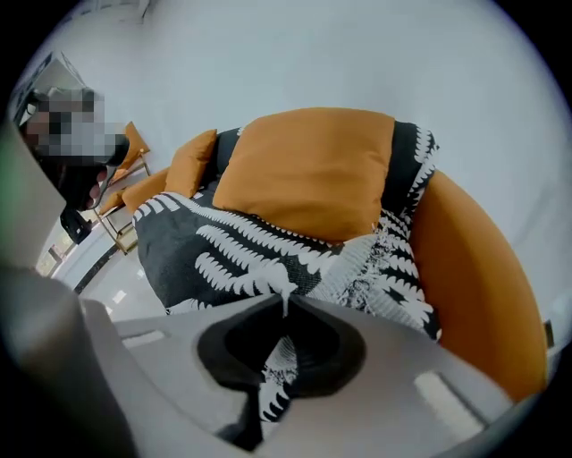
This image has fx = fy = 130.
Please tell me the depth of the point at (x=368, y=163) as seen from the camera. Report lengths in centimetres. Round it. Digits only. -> 24
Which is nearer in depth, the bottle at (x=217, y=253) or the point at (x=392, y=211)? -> Bottle not found.
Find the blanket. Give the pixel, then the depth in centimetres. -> (x=233, y=246), 30 centimetres
